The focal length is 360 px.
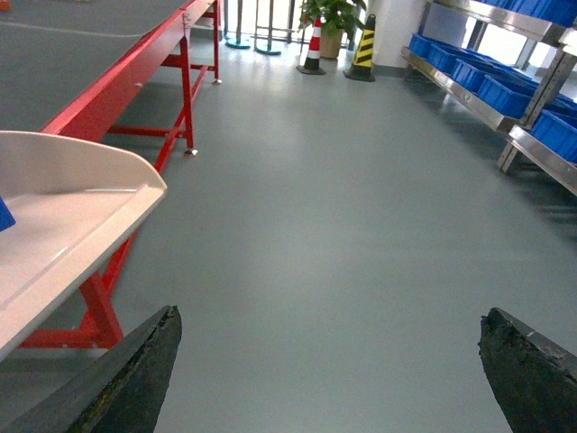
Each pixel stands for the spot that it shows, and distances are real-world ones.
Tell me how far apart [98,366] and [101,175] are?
263mm

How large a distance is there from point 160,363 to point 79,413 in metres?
0.024

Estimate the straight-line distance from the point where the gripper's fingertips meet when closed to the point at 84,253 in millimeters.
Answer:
193

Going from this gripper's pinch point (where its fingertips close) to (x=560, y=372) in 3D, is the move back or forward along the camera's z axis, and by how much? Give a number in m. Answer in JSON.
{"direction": "back", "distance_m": 0.028}

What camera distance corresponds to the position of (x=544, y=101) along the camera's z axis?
2193 mm

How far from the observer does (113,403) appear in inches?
2.69

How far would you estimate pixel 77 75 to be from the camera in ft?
3.003

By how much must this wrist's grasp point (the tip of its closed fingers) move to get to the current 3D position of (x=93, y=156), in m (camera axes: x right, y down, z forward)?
(-0.173, -0.079, 0.191)

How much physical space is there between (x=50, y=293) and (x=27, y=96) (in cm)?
81.1

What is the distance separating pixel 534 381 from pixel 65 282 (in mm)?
230

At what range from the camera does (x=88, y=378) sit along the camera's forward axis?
70 mm

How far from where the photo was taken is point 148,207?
27.4 centimetres

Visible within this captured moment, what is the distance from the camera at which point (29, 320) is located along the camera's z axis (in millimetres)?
189

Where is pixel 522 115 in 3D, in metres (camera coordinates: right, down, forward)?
(1.497, -0.731, 2.357)

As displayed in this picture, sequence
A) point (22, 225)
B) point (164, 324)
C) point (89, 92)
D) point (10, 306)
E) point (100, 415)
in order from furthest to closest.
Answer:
1. point (89, 92)
2. point (22, 225)
3. point (10, 306)
4. point (164, 324)
5. point (100, 415)

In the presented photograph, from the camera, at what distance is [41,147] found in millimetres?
288

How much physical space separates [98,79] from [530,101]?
8.044ft

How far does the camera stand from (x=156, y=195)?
11.30 inches

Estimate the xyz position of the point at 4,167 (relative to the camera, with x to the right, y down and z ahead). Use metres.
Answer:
(-0.234, -0.047, 0.289)

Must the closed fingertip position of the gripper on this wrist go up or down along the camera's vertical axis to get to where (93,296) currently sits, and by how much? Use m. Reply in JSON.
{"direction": "down", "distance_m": 0.154}

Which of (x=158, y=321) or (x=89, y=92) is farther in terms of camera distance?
(x=89, y=92)

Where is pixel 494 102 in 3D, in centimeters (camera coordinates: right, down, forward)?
(135.7, -84.1, 243.7)

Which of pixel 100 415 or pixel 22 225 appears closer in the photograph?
pixel 100 415

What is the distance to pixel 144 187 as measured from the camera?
292 mm

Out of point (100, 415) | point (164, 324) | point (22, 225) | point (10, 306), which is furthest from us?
point (22, 225)

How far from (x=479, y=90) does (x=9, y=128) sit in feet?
9.221

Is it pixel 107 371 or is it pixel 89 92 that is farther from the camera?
pixel 89 92
